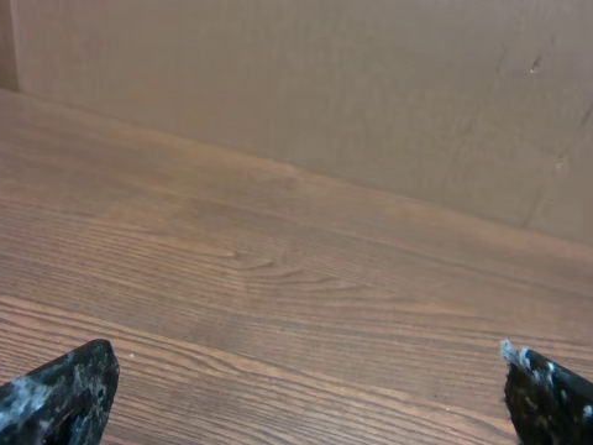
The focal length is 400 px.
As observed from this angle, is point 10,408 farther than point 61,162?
No

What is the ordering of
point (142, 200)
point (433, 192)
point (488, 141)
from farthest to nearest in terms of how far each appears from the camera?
point (433, 192), point (488, 141), point (142, 200)

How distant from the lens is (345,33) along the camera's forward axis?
0.53 m

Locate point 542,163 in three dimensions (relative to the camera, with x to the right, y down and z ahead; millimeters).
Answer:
(363, -86, 569)

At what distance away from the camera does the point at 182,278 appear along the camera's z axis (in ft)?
1.18

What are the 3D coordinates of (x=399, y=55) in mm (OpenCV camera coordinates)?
(139, -225, 532)

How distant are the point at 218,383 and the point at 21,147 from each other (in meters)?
0.41

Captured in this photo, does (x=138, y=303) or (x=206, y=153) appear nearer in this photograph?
(x=138, y=303)

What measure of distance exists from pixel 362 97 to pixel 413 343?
0.36 meters

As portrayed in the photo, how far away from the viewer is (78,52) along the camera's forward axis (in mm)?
597

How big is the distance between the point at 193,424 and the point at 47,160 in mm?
383

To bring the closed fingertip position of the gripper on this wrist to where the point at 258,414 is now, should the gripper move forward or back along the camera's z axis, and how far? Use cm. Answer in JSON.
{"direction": "forward", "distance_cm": 16.8}

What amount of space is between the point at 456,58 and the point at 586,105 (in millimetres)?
192

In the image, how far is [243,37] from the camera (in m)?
0.55

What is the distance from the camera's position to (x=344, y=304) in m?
0.37

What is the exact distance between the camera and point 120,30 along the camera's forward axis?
1.877 feet

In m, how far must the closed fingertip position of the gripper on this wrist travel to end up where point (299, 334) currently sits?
0.24

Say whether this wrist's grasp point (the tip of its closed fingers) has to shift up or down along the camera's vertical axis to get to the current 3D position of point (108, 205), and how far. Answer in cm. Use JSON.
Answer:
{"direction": "up", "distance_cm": 5.1}

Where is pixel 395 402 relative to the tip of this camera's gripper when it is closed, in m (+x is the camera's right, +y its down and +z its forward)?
(0.069, 0.099, 0.196)

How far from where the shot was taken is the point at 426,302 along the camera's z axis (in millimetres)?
400

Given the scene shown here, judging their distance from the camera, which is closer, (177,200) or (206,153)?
(177,200)

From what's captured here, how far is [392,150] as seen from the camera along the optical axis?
0.59m

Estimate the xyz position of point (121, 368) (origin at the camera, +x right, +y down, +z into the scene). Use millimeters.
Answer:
(-116, 98, 273)

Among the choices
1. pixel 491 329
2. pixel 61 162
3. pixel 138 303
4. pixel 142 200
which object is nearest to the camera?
pixel 138 303

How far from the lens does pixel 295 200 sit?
0.53 meters

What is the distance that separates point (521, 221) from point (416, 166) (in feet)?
0.64

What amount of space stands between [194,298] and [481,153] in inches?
18.02
